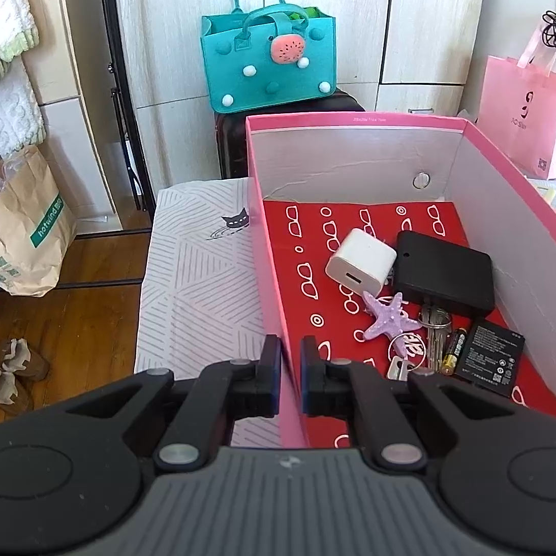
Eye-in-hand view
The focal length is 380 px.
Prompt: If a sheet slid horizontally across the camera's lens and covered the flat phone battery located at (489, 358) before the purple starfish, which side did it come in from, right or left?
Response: Right.

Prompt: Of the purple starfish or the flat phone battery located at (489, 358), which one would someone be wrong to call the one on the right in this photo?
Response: The purple starfish.

